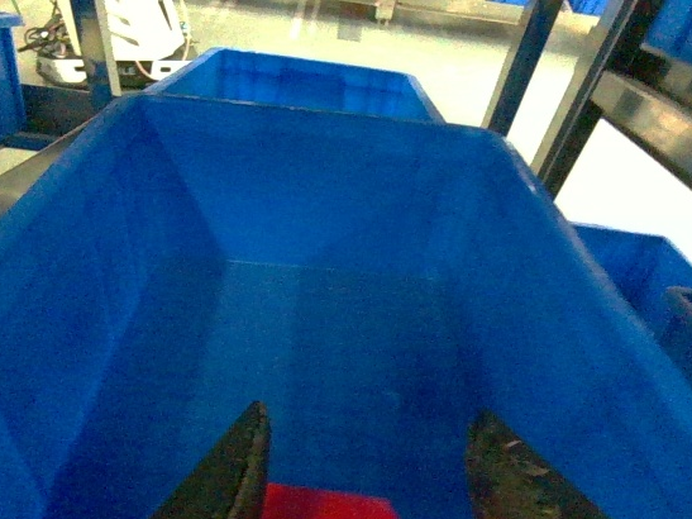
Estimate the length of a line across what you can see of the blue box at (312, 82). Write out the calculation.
Real span ≈ 33.7 cm
Edges: (179, 69), (425, 94)
Span in the image = √((425 - 179)² + (94 - 69)²) = 247 px
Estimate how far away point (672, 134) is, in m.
0.581
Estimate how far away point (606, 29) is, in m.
0.703
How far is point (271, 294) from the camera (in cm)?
49.6
